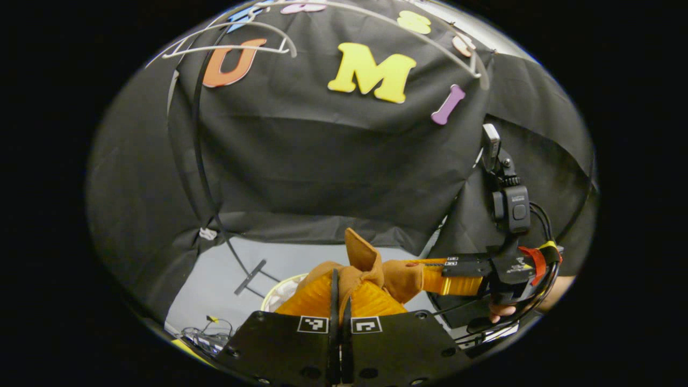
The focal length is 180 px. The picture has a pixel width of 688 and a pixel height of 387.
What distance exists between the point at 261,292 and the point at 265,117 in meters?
0.975

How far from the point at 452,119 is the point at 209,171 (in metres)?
1.213

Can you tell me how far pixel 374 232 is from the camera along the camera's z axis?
1.136 meters

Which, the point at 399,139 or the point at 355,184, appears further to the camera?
the point at 355,184

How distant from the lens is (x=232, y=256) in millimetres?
853

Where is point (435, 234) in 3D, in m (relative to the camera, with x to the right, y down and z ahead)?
(0.691, 0.325, 1.121)

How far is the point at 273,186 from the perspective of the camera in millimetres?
817

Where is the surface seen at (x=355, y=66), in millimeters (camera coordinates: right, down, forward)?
(46, -551, 471)

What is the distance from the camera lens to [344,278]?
117 millimetres

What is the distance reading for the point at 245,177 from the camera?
754 mm

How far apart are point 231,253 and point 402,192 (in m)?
1.122

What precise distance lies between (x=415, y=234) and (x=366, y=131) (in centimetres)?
88.9

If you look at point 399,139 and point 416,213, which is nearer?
point 399,139

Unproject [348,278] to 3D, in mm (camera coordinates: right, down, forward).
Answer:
(4, 70, 114)

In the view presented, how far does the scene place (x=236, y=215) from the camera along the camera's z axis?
35.10 inches

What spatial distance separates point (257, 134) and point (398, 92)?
61.8 cm

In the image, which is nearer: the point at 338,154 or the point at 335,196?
the point at 338,154

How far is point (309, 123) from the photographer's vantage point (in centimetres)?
62.3

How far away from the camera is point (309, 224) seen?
1.018m

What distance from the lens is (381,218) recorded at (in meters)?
1.074

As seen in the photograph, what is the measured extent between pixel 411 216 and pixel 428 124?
62.8 centimetres
